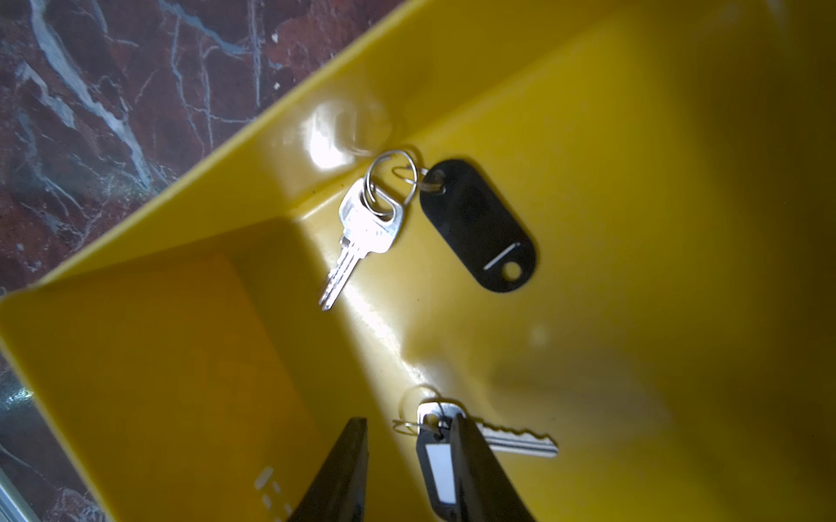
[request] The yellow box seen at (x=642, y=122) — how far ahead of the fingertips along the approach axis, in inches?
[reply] 1.4in
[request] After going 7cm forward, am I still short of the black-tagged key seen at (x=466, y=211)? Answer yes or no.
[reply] No
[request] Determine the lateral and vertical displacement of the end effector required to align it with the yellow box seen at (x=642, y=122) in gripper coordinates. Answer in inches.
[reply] Right 2.8in and up 3.3in
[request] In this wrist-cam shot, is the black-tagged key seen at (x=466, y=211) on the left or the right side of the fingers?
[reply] Right
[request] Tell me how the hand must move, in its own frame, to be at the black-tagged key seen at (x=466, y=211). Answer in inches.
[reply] Right 0.8in, up 2.2in and forward 1.5in
